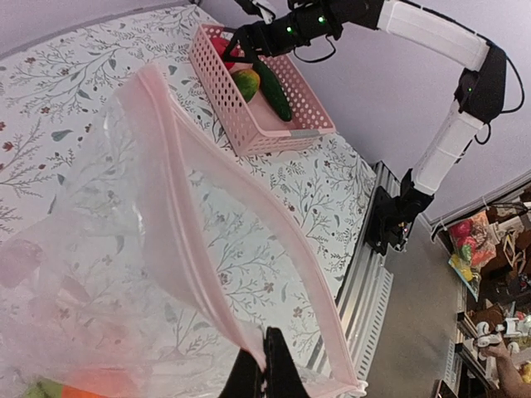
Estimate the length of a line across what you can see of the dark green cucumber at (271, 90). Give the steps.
Real span ≈ 4.4 cm
Edges: (263, 95), (281, 86)
Span in pixels = √((281 − 263)² + (95 − 86)²) = 20 px
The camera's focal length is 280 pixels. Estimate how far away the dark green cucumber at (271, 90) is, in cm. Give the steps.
Distance from the camera = focal length × real span / span in pixels = 280 × 4.4 / 20 = 61.6 cm
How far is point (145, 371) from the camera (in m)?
0.259
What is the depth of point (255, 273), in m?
0.398
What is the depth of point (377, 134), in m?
0.738
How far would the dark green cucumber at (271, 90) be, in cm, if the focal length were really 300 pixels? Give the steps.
Distance from the camera = focal length × real span / span in pixels = 300 × 4.4 / 20 = 66.0 cm
